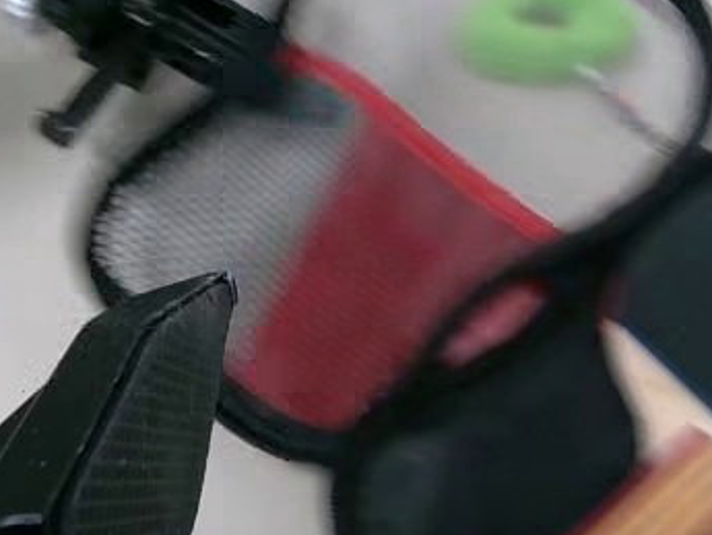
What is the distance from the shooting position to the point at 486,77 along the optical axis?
0.362 metres

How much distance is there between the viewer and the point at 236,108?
32.6 centimetres

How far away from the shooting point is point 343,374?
273 millimetres

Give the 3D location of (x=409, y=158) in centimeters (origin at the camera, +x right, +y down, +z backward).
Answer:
(2.2, -4.4, -32.4)

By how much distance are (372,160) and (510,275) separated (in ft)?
0.245

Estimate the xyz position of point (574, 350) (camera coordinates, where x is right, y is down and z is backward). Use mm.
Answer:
(75, 28, -278)

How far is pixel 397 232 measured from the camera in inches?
12.05

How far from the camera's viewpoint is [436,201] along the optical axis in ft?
1.032

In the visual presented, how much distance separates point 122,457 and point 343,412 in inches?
7.72

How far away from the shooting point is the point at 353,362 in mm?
275

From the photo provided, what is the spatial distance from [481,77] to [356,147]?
0.077 m

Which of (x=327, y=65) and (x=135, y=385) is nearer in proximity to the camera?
(x=135, y=385)

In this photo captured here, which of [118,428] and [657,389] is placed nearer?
[118,428]

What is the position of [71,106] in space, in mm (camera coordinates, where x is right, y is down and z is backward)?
(-110, -63, -320)

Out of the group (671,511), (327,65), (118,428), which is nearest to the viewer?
(118,428)

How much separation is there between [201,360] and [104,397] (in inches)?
0.93

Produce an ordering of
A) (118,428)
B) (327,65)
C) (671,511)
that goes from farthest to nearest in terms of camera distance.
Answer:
(327,65)
(671,511)
(118,428)

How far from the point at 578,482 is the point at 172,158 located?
18.6 cm

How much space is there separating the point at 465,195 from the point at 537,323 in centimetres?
6.4

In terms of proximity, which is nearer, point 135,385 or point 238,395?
point 135,385

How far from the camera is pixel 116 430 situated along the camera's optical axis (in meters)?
0.071

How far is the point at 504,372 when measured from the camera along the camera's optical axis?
0.270m

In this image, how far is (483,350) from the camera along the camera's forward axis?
0.274m
